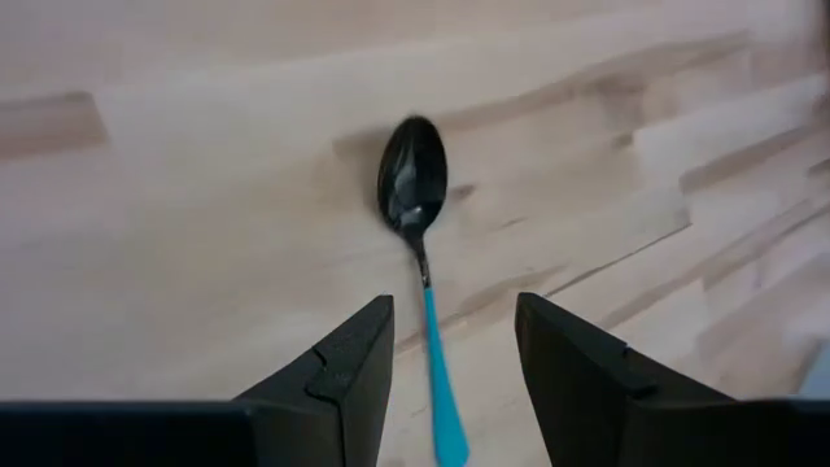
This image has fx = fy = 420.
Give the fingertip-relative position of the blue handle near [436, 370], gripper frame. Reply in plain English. 0.000 m left, 0.098 m down and 0.103 m forward, relative to the hand.
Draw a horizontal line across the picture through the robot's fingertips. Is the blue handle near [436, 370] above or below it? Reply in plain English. The blue handle near [436, 370] appears below the robot's fingertips in the picture.
